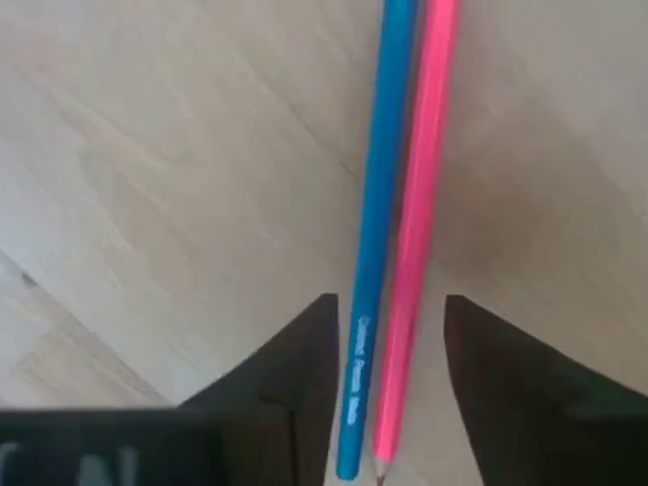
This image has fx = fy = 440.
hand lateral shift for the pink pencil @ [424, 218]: right: 0.5 cm
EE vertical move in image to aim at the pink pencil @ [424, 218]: up
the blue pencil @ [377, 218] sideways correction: left: 0.6 cm
